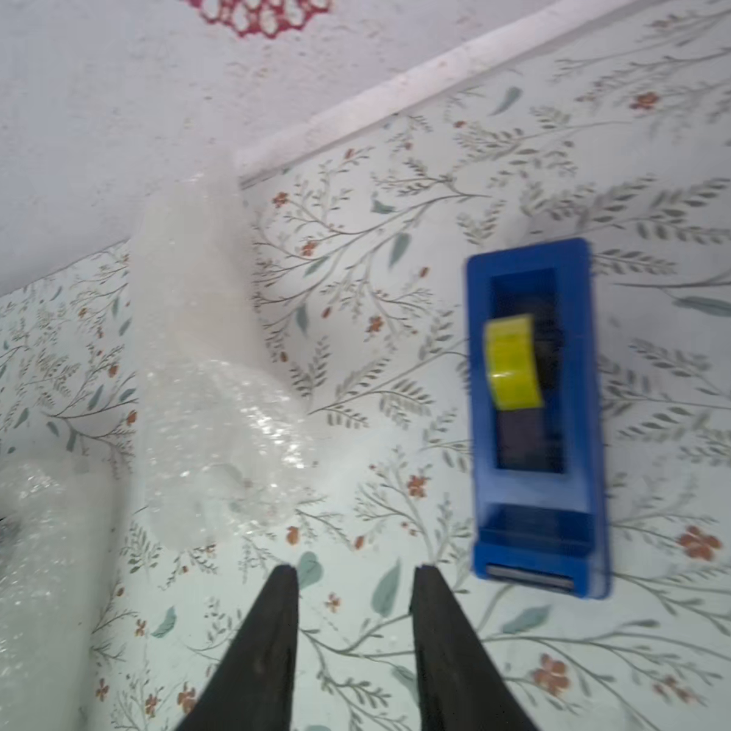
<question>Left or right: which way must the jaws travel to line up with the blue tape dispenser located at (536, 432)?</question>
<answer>Right, I think.</answer>
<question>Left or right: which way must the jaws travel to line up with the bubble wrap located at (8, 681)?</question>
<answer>Left, I think.</answer>
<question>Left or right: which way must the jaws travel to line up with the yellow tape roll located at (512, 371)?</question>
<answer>Right, I think.</answer>
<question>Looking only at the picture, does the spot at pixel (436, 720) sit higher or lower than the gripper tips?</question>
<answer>In the picture, the spot at pixel (436, 720) appears lower than the gripper tips.</answer>
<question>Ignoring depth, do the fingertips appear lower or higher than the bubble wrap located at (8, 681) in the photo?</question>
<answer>In the photo, the fingertips appear higher than the bubble wrap located at (8, 681).</answer>
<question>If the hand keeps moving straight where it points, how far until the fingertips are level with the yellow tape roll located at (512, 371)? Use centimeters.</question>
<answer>About 9.3 centimeters.</answer>
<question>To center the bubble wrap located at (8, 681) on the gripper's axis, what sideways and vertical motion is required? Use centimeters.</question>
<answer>To line the gripper up with the bubble wrap located at (8, 681) in its own frame, it should move 23.7 centimeters to the left and 21.9 centimeters down.</answer>
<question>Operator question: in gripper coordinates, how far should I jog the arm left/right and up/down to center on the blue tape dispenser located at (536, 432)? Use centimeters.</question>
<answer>You'd move 8.1 centimeters to the right and 2.4 centimeters down.</answer>
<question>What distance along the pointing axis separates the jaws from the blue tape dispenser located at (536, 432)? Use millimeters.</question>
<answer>Roughly 91 millimeters ahead of the tips.</answer>
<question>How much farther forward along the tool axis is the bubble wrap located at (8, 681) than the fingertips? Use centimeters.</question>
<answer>9.2 centimeters more.</answer>
